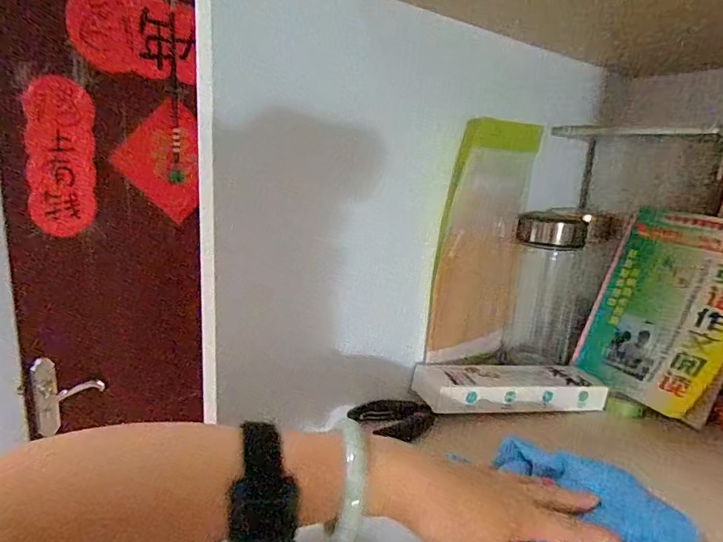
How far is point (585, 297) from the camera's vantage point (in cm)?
57.2

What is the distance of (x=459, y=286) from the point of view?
0.497m

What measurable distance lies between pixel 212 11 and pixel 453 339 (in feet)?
1.230

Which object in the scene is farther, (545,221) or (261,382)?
(545,221)

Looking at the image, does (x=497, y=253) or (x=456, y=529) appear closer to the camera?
(x=456, y=529)

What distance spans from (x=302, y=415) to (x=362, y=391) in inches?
2.77

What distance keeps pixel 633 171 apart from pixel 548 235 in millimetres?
154

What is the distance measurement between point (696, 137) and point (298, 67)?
1.485 feet

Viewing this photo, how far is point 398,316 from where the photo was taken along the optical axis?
47.4cm

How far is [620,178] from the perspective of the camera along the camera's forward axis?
0.596m

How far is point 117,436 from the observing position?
0.235 metres

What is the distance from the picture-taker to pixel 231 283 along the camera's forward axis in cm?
33.4

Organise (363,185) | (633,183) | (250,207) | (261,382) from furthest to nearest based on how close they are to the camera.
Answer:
(633,183), (363,185), (261,382), (250,207)

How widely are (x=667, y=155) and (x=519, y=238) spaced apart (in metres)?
0.186

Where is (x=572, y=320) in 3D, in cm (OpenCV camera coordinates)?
(24.8, 5.9, 57.5)

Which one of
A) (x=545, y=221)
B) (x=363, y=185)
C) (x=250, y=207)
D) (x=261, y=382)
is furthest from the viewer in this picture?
(x=545, y=221)

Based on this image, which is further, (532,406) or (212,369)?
(532,406)

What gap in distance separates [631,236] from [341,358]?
0.364 metres

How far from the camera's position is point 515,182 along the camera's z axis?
1.732 feet

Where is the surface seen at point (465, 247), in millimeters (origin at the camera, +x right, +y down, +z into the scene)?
(105, -24, 489)

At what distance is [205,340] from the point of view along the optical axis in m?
0.342

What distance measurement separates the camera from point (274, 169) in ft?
1.131

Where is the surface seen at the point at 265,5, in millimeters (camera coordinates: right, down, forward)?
(-65, -179, 306)
